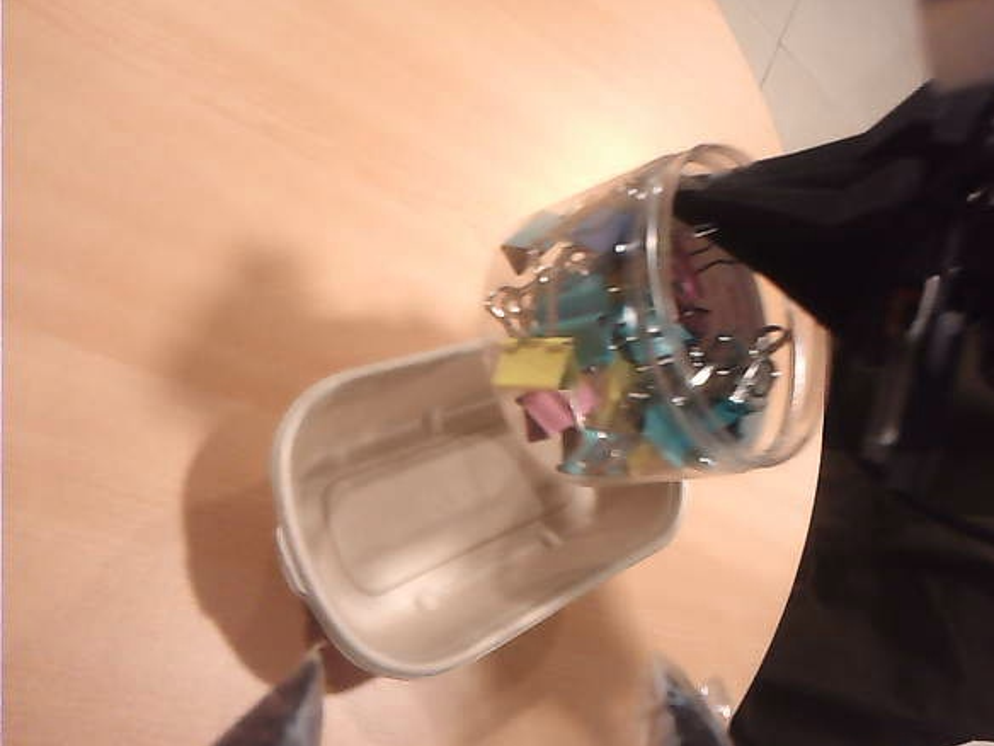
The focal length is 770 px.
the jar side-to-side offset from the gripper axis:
Right by 3.2 cm.
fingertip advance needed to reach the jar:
12.0 cm.
